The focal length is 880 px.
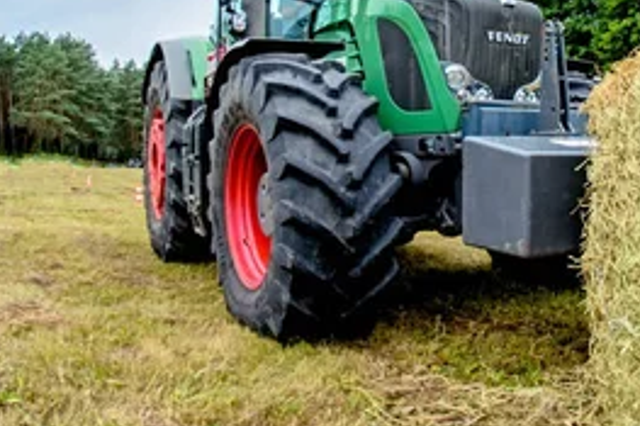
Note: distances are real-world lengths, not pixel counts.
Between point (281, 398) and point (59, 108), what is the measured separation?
62.8 m

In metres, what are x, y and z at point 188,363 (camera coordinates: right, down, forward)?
(-0.55, 0.64, 4.06)

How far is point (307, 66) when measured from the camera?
4.33 metres

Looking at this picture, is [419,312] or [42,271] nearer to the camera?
[419,312]

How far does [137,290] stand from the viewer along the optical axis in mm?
6015

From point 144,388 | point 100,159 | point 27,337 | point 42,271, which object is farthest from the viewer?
point 100,159

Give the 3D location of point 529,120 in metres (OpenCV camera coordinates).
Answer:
(1.07, -0.47, 4.42)

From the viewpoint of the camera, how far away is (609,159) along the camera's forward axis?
3.05m

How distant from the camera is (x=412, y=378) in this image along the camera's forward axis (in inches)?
150

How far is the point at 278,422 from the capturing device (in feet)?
11.0

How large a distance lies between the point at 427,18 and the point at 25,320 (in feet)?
8.65

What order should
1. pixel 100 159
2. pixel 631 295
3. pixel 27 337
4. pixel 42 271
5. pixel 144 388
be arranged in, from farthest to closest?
pixel 100 159 > pixel 42 271 > pixel 27 337 > pixel 144 388 > pixel 631 295

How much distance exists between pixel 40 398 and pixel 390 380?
1.35 m

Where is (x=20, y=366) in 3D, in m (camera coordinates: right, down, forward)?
(-1.24, 0.63, 4.07)

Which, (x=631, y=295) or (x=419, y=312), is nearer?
(x=631, y=295)

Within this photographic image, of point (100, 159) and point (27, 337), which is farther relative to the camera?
point (100, 159)

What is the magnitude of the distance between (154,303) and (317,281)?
1.82 m

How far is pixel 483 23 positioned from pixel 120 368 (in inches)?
103

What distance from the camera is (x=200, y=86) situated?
7196mm

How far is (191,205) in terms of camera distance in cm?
627

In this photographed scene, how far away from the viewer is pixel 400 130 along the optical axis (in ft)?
15.0

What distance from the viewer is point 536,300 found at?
5373mm

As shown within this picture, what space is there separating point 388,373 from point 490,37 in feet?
6.78
